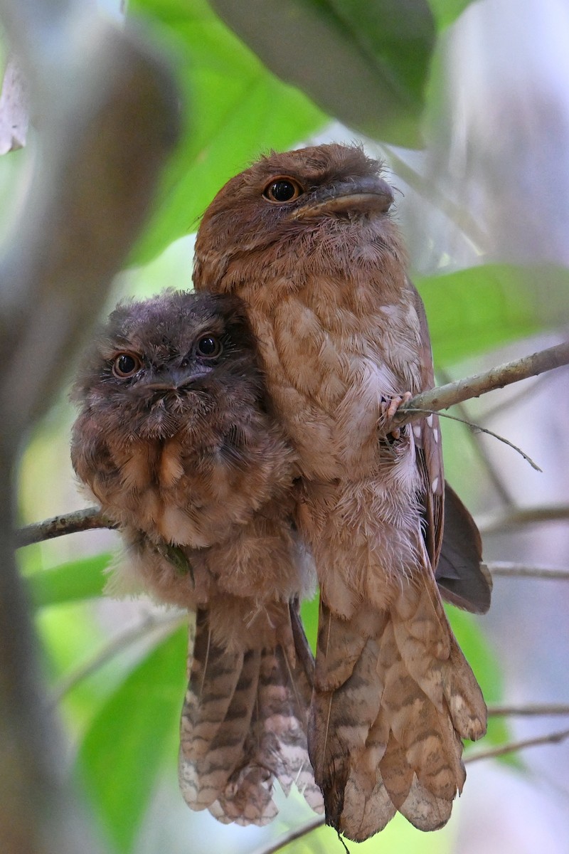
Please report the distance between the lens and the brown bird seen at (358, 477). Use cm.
The camera is 41.1 cm from the brown bird seen at (358, 477).

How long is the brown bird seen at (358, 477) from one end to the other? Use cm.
Somewhere around 24.5 cm.

